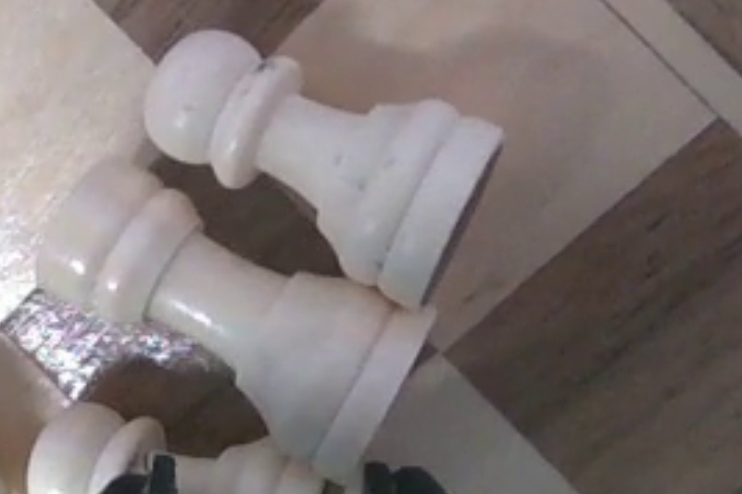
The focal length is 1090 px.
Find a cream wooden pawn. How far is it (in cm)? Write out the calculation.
Pixel: (318, 351)
Endpoints: (59, 210), (391, 401)
Apparent span = √((391 − 59)² + (401 − 210)²) = 383 px
True span ≈ 3.2 cm
Depth = focal length × true span / apparent span = 1090 × 3.2 / 383 = 9.1 cm
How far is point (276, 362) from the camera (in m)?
0.086
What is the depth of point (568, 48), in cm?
8.8
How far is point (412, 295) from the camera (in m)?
0.084
